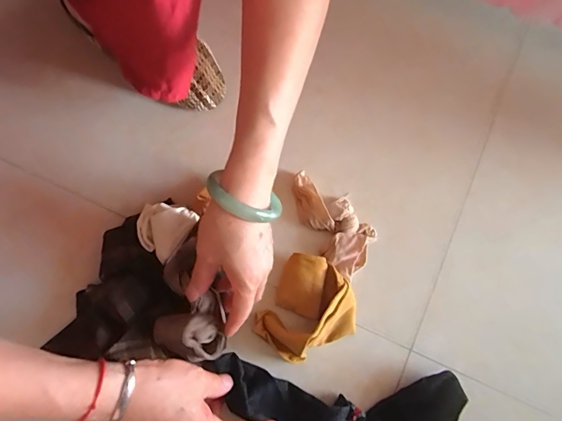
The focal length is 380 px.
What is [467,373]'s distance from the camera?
1.395ft

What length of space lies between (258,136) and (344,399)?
29.6cm

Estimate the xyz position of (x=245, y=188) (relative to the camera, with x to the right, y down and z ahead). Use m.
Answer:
(-0.027, -0.017, 0.292)

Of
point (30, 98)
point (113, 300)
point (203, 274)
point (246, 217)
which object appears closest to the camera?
point (246, 217)

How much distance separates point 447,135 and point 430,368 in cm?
28.2

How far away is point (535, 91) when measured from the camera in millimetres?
488

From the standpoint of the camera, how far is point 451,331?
0.43 metres

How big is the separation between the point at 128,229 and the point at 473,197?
404 mm

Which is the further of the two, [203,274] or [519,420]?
[519,420]

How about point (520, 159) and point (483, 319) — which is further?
point (520, 159)

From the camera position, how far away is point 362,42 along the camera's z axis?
50.2cm

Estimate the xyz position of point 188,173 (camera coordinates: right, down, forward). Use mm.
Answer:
(-114, -45, 469)

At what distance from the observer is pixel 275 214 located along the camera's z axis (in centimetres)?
31.8

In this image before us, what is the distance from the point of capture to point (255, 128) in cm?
28.5

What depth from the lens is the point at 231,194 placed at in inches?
11.63

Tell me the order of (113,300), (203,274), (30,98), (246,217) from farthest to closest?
1. (30,98)
2. (113,300)
3. (203,274)
4. (246,217)

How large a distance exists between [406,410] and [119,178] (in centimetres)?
42.0

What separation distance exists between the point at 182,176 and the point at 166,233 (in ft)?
0.29

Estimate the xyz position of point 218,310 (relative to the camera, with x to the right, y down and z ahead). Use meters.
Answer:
(-0.064, 0.102, 0.393)

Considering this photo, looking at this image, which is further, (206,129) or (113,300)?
(206,129)

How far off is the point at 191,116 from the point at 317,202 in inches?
7.72

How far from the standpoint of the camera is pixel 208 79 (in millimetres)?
464

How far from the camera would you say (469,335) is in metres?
0.43
